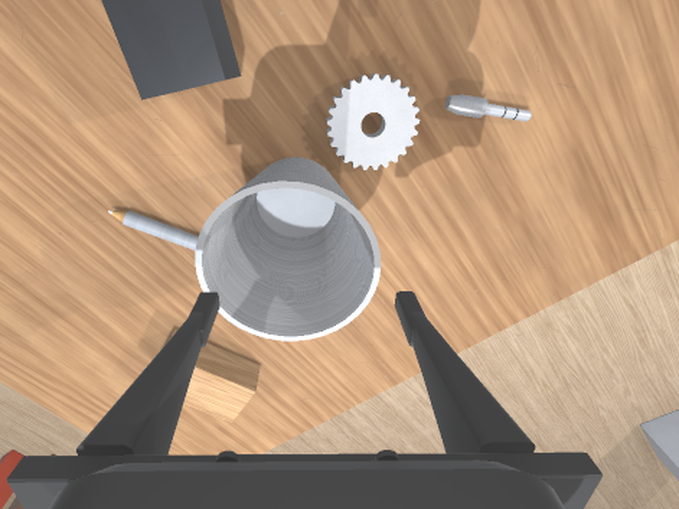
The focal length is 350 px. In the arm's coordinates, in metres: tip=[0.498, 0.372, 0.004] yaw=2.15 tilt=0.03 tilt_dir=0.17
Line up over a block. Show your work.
Block: pixel (167, 26)
Going straight down, the gripper lands at: (309, 212)
Error right in the picture ≈ -0.064 m
Error up in the picture ≈ 0.108 m
Picture right, in the arm's axes = (cos(yaw), sin(yaw)) = (cos(2.15), sin(2.15)) = (-0.547, 0.837)
Picture up, in the arm's axes = (-sin(yaw), cos(yaw)) = (-0.837, -0.547)
Move = error right × picture right + error up × picture up = -0.064 × (-0.547, 0.837) + 0.108 × (-0.837, -0.547) = (-0.055, -0.113) m
Target = tip + move = (0.498, 0.372) + (-0.055, -0.113) = (0.443, 0.259) m
Length of the move = √((-0.055)² + (-0.113)²) = 0.126 m
Lined up to begin with (within 0.02 m)? 0.126 ≥ 0.02, so no
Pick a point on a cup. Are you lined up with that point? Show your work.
Cup: pixel (289, 254)
Going straight down, the gripper lands at: (309, 212)
Error right in the picture ≈ -0.013 m
Error up in the picture ≈ -0.022 m
Picture right, in the arm's axes = (cos(yaw), sin(yaw)) = (cos(2.15), sin(2.15)) = (-0.547, 0.837)
Picture up, in the arm's axes = (-sin(yaw), cos(yaw)) = (-0.837, -0.547)
Move = error right × picture right + error up × picture up = -0.013 × (-0.547, 0.837) + (-0.022) × (-0.837, -0.547) = (0.026, 0.001) m
Target = tip + move = (0.498, 0.372) + (0.026, 0.001) = (0.524, 0.373) m
Length of the move = √(0.026² + 0.001²) = 0.026 m
Lined up (within 0.02 m)? 0.026 ≥ 0.02, so no
